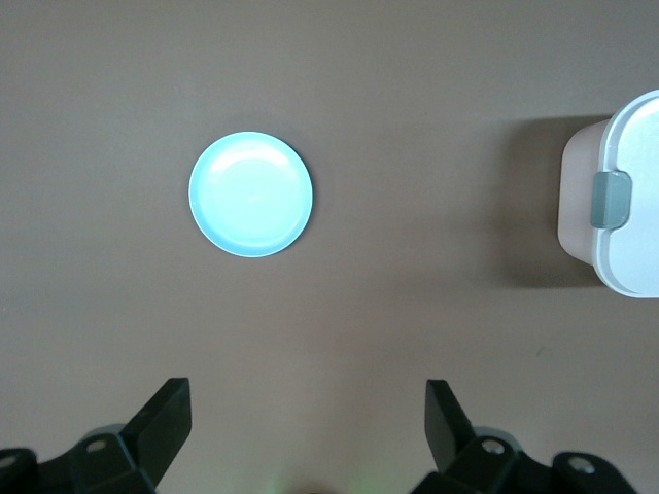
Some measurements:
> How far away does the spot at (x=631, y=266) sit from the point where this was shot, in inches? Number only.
18.0
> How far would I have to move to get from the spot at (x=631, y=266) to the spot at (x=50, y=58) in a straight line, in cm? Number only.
82.2
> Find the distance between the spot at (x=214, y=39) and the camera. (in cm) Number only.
56.6
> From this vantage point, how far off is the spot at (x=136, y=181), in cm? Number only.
60.8
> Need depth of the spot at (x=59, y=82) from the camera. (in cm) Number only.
58.2
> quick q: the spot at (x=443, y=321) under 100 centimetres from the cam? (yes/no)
Yes.
